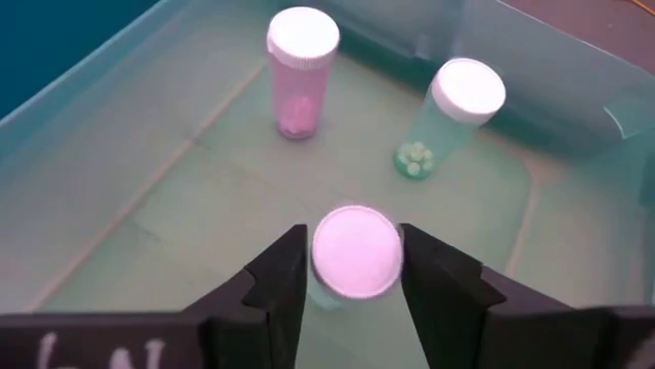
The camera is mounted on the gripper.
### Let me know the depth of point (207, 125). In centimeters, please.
about 17.3 centimeters

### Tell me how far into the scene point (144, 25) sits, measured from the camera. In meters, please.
about 0.188 meters

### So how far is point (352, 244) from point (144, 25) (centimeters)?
about 18.0 centimeters

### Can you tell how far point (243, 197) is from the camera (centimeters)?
about 16.0 centimeters

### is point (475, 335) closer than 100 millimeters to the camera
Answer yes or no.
yes

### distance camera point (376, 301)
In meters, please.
about 0.148 meters

